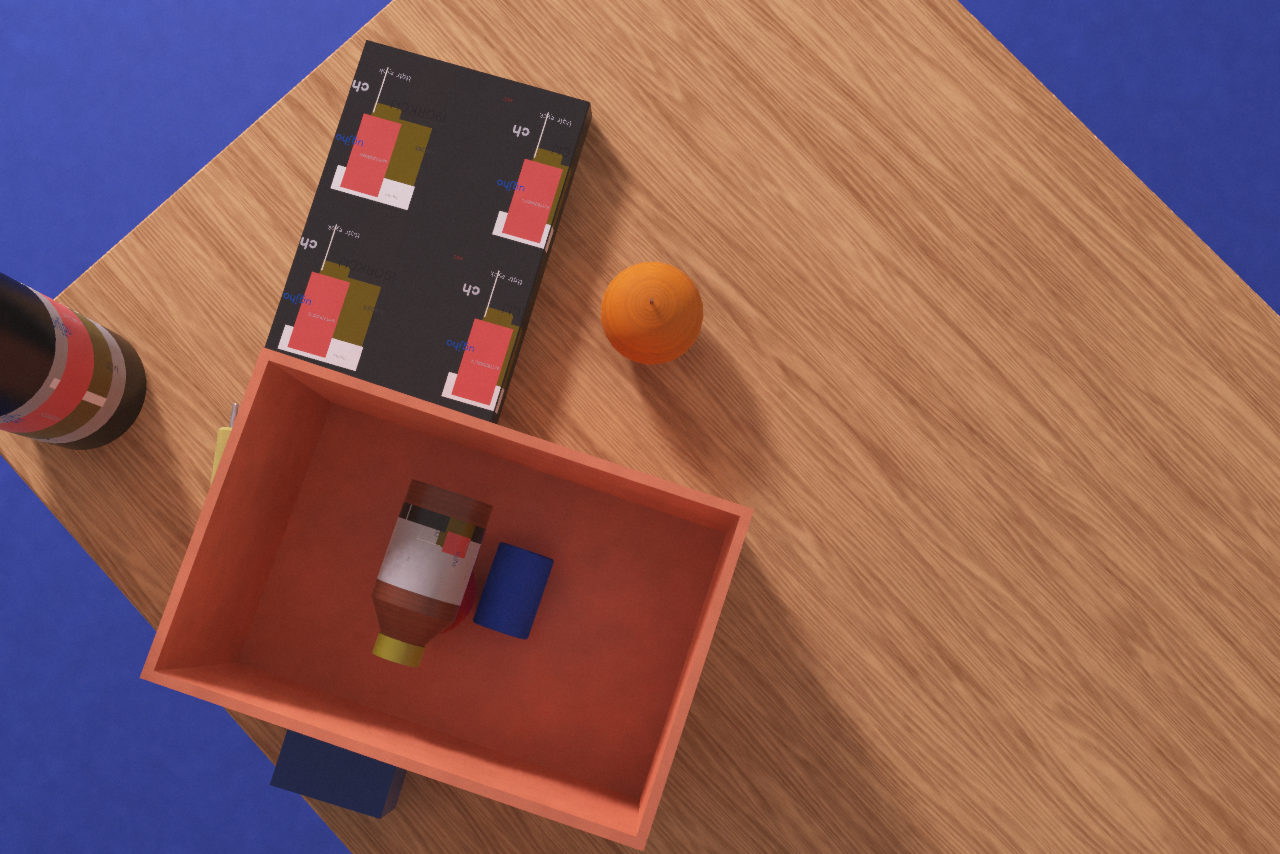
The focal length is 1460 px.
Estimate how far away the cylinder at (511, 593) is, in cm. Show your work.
Real size ≈ 5.5 cm
Edges: (499, 631), (526, 550)
Size in the image = √((526 - 499)² + (631 - 550)²) = 85 px
Distance from the camera = focal length × real size / size in the image = 1460 × 5.5 / 85 = 94.5 cm
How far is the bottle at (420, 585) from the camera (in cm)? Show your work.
Real size ≈ 10.8 cm
Edges: (394, 661), (452, 492)
Size in the image = √((452 - 394)² + (661 - 492)²) = 179 px
Distance from the camera = focal length × real size / size in the image = 1460 × 10.8 / 179 = 88.1 cm
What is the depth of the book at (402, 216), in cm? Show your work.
Real size ≈ 16.7 cm
Edges: (317, 189), (546, 264)
Size in the image = √((546 - 317)² + (264 - 189)²) = 241 px
Distance from the camera = focal length × real size / size in the image = 1460 × 16.7 / 241 = 101.2 cm
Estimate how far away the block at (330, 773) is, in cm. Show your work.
Real size ≈ 8.0 cm
Edges: (278, 757), (398, 795)
Size in the image = √((398 - 278)² + (795 - 757)²) = 126 px
Distance from the camera = focal length × real size / size in the image = 1460 × 8.0 / 126 = 92.7 cm
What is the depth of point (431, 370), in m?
0.990
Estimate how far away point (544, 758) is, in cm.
98.2
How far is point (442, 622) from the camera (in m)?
0.891
